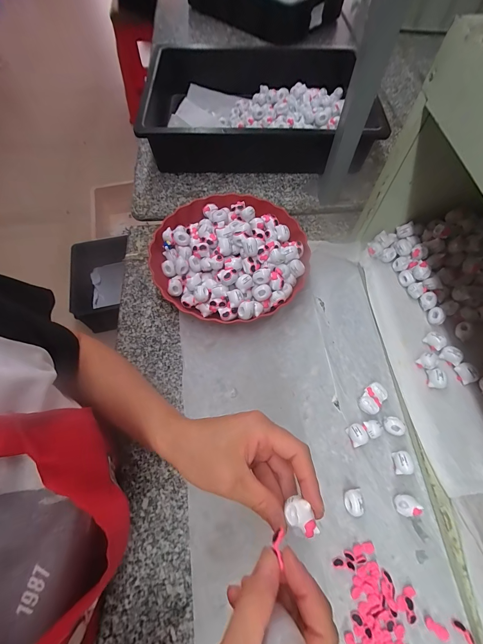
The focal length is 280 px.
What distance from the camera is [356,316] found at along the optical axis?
444 millimetres

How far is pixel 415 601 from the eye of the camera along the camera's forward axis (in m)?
0.30

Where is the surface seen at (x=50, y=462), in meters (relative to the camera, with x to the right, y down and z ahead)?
(-0.120, 0.088, 0.178)

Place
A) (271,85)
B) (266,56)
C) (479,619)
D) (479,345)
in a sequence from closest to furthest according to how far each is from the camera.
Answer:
(479,619)
(479,345)
(266,56)
(271,85)

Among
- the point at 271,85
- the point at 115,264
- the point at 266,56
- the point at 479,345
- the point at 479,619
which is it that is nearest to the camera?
the point at 479,619

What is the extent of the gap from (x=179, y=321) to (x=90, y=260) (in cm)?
112.8

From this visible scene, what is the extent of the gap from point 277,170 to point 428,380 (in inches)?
18.50

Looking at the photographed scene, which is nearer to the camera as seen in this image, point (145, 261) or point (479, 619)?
point (479, 619)

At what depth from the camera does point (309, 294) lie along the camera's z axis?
45.7 centimetres

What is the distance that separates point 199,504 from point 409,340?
355 millimetres

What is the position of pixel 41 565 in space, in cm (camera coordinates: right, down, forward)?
(-12.3, 14.9, 17.3)

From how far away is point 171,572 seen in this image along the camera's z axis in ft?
1.01

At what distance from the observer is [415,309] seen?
430 millimetres

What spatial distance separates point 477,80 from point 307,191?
0.34 metres

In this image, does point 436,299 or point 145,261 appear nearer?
point 436,299

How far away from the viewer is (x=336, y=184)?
520 mm

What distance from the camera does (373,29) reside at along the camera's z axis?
33.4 cm

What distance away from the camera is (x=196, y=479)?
8.47 inches

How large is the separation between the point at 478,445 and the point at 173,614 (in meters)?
0.39

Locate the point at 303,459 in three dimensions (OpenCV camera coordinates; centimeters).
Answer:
(4.7, 10.3, 21.3)

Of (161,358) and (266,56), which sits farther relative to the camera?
(266,56)

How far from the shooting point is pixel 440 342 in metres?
0.39

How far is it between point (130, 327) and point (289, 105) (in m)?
0.55
